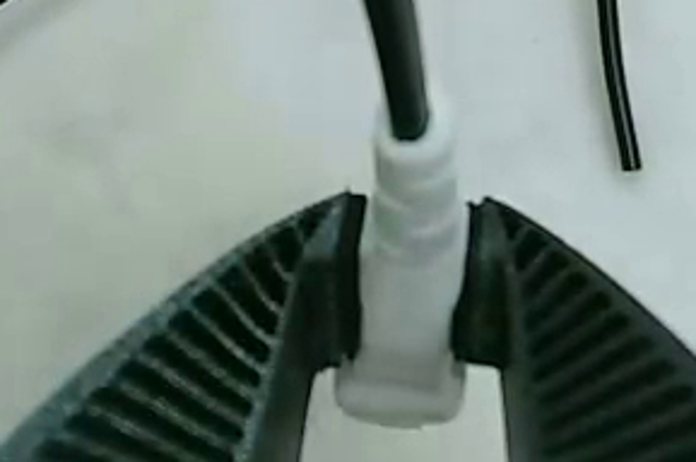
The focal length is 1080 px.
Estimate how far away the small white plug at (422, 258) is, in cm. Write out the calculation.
Real size ≈ 1.2 cm
Opposite edges: (359, 256), (462, 260)
Apparent size = √((462 - 359)² + (260 - 256)²) = 103 px
Distance from the camera = focal length · real size / apparent size = 1080 · 1.2 / 103 = 12.6 cm
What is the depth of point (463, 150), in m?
0.188
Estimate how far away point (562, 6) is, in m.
0.190
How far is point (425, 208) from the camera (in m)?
0.118
